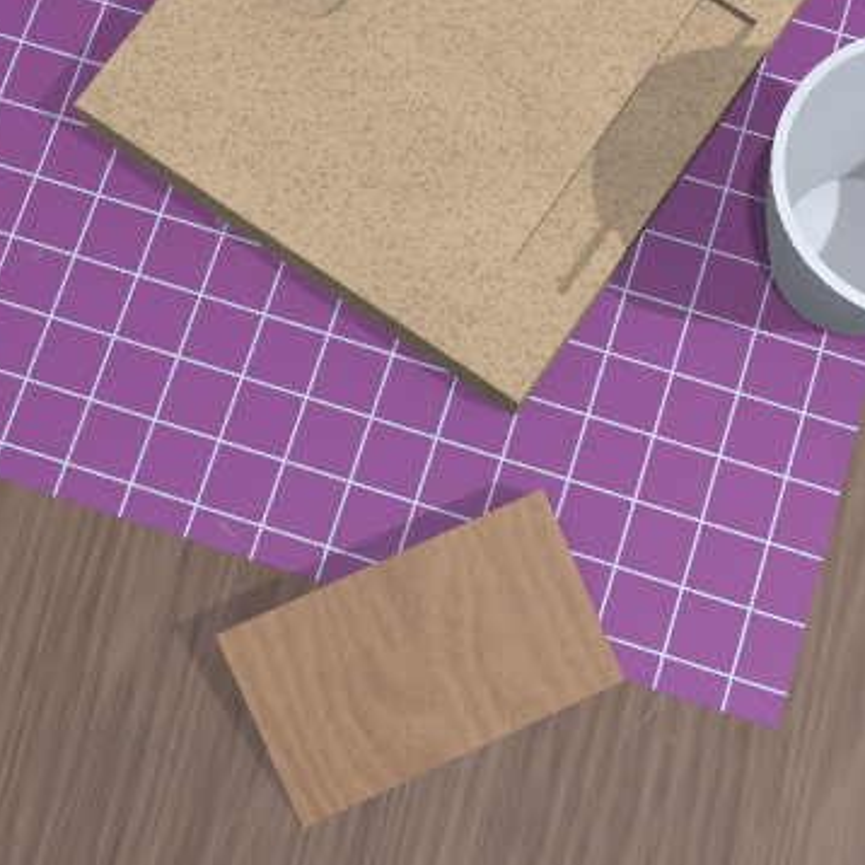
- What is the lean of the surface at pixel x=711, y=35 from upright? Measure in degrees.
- Roughly 90°
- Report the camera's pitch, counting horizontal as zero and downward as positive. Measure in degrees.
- Roughly 78°
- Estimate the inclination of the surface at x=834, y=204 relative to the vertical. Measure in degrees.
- Roughly 90°
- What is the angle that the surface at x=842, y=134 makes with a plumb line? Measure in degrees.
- Roughly 15°
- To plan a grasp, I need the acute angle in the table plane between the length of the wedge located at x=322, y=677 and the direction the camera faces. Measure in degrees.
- Roughly 64°
